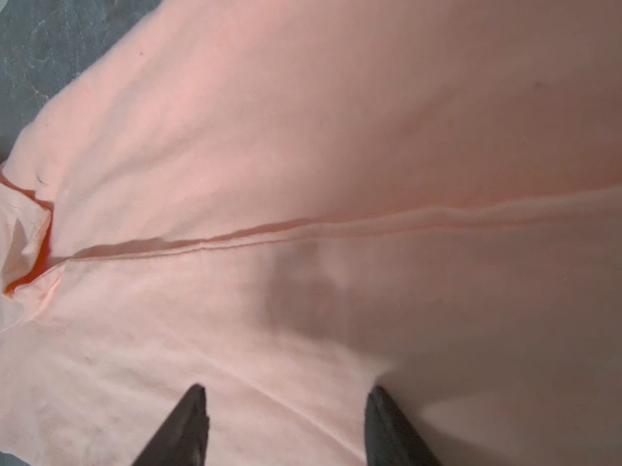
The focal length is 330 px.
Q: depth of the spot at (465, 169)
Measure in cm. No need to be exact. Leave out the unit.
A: 8
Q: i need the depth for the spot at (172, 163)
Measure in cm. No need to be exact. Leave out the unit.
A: 13
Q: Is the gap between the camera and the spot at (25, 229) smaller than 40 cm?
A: Yep.
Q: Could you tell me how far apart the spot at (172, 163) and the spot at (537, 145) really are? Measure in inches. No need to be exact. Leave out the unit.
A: 5
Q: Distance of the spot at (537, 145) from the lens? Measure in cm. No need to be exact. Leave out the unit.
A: 8
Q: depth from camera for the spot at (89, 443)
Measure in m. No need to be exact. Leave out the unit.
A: 0.19
